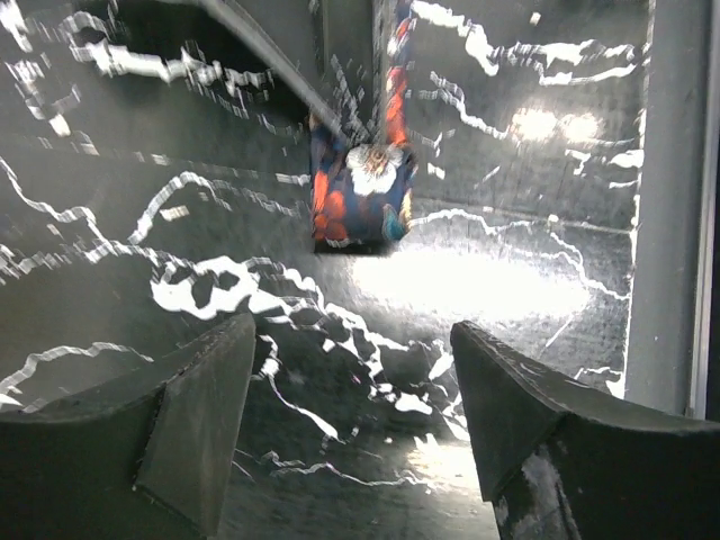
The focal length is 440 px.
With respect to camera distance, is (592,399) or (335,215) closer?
(592,399)

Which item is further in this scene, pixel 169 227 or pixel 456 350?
pixel 169 227

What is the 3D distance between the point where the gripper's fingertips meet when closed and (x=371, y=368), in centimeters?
3.9

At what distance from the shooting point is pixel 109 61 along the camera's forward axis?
0.194 metres

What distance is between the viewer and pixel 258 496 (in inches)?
6.94

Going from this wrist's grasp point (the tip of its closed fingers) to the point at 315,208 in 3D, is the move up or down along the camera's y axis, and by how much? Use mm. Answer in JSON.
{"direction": "up", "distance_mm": 42}

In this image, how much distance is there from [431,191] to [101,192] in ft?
0.467

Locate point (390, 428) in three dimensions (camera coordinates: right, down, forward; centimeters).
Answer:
(1.2, 6.3, 18.0)

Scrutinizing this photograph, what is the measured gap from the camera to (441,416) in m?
0.180

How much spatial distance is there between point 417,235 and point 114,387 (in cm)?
13.2

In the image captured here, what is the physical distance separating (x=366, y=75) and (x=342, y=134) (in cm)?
2.3

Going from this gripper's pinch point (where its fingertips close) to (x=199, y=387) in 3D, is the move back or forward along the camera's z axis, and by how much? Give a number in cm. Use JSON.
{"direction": "back", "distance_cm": 5.4}

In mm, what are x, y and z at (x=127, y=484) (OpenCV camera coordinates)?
(-36, 32, 66)

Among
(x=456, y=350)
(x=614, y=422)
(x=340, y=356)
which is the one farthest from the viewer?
(x=340, y=356)

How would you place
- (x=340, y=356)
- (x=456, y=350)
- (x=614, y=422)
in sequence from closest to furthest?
(x=614, y=422) < (x=456, y=350) < (x=340, y=356)

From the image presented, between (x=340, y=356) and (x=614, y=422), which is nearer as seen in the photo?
(x=614, y=422)

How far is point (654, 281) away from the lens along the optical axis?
188 mm

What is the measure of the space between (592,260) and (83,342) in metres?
0.218

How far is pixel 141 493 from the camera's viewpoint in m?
0.070

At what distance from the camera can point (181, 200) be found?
18.8 cm

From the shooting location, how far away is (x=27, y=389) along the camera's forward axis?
0.587 feet

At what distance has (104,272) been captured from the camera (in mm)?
184

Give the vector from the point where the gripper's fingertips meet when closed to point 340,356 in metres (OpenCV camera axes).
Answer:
(-0.007, 0.015, 0.033)

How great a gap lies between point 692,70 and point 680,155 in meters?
0.041

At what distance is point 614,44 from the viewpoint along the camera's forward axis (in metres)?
0.198

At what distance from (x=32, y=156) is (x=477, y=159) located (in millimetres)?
194

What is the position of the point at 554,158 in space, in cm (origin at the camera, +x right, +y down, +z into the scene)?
(8.5, -5.1, 19.2)
